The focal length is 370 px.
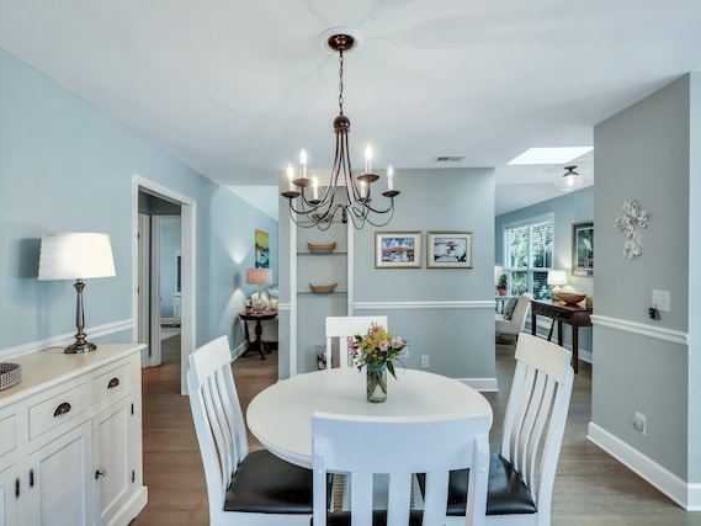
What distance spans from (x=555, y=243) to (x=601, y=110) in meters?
3.79

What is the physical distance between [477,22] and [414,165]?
2350 mm

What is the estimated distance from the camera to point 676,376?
2158 mm

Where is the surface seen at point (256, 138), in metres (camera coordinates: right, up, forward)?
(-0.76, 1.01, 3.04)

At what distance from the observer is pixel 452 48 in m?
1.81

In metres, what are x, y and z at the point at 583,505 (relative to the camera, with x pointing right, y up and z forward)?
(1.32, -1.38, 2.13)

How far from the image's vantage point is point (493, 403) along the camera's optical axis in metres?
3.71

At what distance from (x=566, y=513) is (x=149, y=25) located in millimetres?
3186

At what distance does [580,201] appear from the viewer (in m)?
5.38

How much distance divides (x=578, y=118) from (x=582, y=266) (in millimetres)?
3191

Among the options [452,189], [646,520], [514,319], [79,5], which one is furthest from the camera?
[514,319]

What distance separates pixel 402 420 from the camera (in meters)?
0.85

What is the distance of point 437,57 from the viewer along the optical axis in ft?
6.17

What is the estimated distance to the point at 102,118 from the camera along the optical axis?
251cm

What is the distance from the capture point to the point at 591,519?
6.59 ft

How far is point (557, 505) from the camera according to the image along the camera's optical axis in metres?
2.13

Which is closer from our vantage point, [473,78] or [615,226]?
[473,78]

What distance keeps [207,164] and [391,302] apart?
7.93ft

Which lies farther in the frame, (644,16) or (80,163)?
(80,163)

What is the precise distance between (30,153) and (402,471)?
2.32m

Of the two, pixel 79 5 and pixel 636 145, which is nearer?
pixel 79 5

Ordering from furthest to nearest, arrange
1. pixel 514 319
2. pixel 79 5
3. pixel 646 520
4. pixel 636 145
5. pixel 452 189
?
pixel 514 319
pixel 452 189
pixel 636 145
pixel 646 520
pixel 79 5

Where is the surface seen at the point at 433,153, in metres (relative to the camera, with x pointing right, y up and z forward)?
(0.78, 1.03, 3.53)
